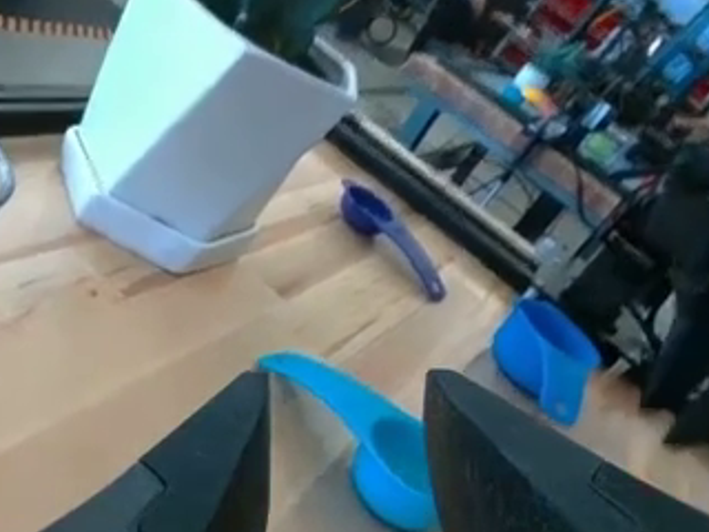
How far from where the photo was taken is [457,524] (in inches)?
3.62

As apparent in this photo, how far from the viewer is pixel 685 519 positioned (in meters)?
0.065

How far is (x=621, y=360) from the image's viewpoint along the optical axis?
714 mm

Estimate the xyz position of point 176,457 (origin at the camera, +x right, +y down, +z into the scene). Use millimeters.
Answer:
(-19, 20, 73)

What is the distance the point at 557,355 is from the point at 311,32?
29.0cm

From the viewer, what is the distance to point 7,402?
27.2cm

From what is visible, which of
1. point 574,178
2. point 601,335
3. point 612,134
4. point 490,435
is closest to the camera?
point 490,435

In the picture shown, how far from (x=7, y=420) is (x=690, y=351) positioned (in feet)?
1.129

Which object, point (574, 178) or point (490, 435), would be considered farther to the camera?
point (574, 178)

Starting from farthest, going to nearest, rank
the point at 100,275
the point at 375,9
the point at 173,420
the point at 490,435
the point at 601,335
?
the point at 375,9
the point at 601,335
the point at 100,275
the point at 173,420
the point at 490,435

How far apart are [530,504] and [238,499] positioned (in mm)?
29

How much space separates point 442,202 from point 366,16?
4641 mm

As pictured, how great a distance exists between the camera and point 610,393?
0.665m

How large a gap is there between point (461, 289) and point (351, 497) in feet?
1.118

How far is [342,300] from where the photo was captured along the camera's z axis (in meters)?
0.508

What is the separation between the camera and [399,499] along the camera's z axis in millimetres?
330

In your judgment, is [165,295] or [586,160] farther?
[586,160]

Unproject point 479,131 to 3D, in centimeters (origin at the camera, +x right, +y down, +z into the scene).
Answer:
(31.0, -33.7, 185.3)

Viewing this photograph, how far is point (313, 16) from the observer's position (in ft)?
1.264

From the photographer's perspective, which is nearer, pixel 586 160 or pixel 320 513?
pixel 320 513

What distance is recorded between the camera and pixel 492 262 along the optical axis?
0.755m

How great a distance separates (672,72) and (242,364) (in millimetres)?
2183

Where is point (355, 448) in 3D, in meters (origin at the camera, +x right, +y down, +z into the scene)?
(0.000, 0.089, 0.350)
